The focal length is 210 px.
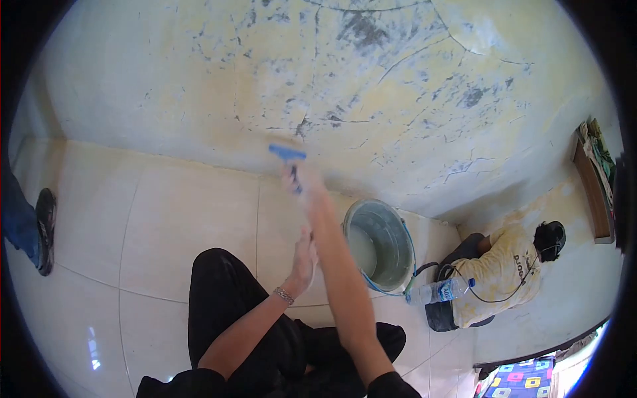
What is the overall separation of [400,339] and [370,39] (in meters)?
0.720

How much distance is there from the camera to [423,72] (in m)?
0.327

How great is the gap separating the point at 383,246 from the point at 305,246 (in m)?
0.410

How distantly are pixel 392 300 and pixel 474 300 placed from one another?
39.5cm

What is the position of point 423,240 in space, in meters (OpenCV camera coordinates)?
(0.590, 0.203, 1.003)

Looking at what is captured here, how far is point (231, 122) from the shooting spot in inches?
17.45

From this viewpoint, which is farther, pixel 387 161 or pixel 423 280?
pixel 423 280

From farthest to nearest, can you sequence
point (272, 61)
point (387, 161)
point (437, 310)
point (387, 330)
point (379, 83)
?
point (437, 310)
point (387, 161)
point (387, 330)
point (379, 83)
point (272, 61)

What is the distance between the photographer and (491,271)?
1.977ft

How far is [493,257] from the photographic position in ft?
2.094

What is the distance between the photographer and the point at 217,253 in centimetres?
34.0

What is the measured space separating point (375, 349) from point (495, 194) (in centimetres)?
112.8

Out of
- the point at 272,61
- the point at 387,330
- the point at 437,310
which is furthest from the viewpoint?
the point at 437,310

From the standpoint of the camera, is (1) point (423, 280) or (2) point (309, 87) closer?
(2) point (309, 87)

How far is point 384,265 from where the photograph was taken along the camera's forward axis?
2.131 feet

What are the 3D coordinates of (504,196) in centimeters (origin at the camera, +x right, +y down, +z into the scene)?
(113.3, -4.4, 83.0)

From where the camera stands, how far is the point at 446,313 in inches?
27.81

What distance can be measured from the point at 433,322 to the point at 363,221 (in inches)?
25.84

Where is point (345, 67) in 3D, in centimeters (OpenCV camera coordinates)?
(5.8, -26.6, 33.2)

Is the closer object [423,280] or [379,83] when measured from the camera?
[379,83]

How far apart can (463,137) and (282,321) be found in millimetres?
739

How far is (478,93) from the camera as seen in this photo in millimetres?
339

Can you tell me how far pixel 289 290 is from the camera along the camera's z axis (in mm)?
341
